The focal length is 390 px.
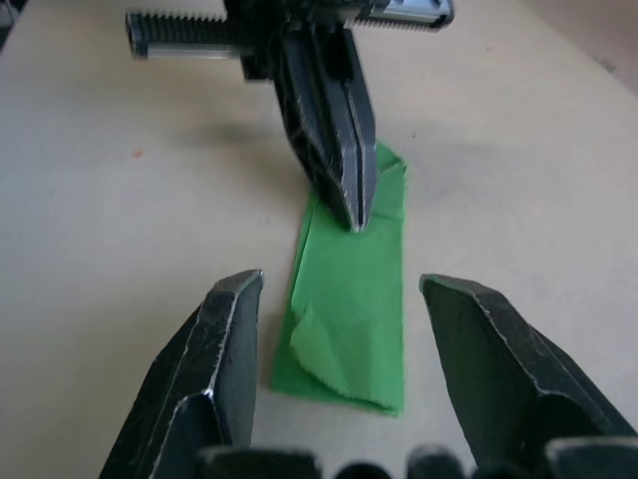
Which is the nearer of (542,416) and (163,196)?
(542,416)

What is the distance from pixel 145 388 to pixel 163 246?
0.082 meters

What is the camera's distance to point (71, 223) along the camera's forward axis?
5.28 inches

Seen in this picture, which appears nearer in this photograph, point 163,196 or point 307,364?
point 307,364

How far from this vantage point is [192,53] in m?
0.146

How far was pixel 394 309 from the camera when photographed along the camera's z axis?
0.133m

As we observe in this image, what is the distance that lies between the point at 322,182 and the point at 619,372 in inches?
4.84

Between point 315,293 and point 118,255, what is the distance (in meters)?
0.067

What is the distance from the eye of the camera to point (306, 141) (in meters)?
0.144

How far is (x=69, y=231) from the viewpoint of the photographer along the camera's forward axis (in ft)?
0.433

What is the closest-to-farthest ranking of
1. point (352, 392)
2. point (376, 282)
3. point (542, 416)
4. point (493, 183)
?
point (542, 416)
point (352, 392)
point (376, 282)
point (493, 183)

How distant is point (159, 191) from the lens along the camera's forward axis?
0.149 meters

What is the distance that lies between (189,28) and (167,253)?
0.085m

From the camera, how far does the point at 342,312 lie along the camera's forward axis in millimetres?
129

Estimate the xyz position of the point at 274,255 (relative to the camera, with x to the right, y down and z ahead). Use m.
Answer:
(-0.016, 0.007, 0.141)

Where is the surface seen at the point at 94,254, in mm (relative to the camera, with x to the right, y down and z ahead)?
(-75, 6, 128)

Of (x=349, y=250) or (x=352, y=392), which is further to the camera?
(x=349, y=250)

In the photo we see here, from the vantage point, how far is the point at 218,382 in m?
0.062

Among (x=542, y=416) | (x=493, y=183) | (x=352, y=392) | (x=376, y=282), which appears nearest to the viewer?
(x=542, y=416)

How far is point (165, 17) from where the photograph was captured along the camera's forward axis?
0.464 ft

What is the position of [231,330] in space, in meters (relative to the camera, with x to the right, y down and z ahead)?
(-0.016, 0.017, 0.070)

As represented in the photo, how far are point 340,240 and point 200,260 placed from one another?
52mm
